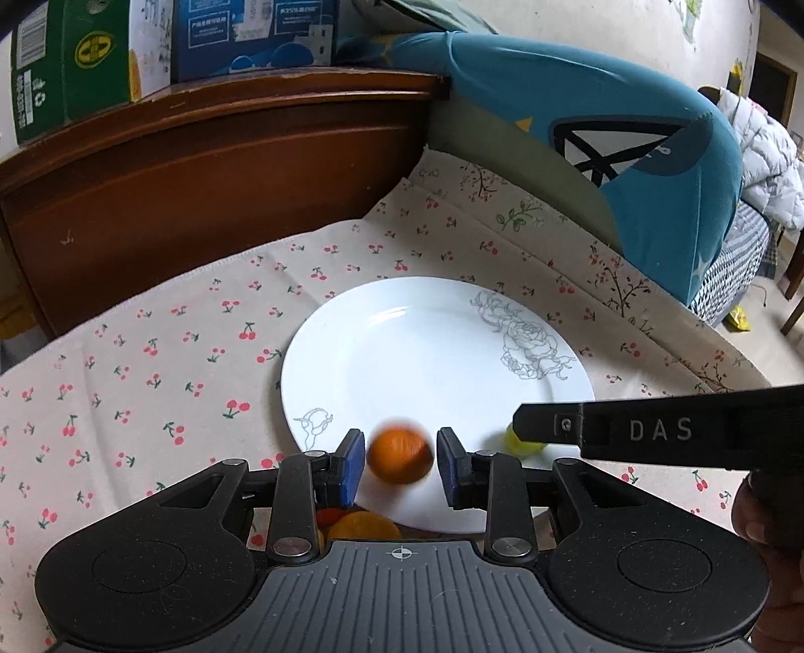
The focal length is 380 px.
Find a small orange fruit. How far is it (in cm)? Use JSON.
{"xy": [400, 456], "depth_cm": 13.9}
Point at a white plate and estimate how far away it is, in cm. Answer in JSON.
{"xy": [426, 352], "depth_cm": 26.0}
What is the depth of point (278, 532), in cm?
6.5
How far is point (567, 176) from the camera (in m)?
0.263
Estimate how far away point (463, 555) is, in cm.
5.9
